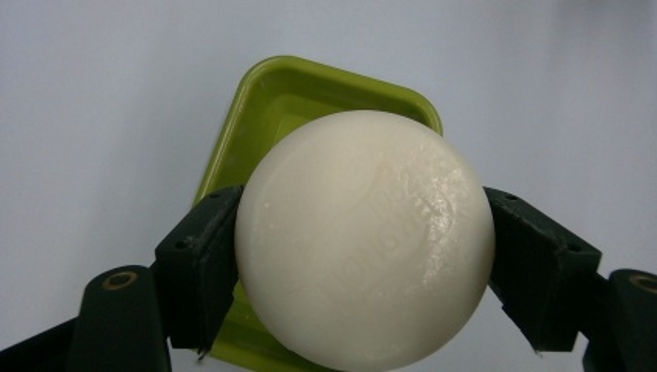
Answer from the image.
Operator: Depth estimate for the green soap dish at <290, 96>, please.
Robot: about 170 millimeters
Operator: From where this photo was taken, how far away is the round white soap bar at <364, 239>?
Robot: about 74 millimeters
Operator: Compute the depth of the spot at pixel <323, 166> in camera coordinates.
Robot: about 77 millimeters
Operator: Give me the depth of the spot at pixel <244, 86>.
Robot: about 153 millimeters
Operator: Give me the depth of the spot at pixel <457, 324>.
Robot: about 75 millimeters
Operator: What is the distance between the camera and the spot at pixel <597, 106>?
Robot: about 190 millimeters
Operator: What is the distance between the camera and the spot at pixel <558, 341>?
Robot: about 70 millimeters
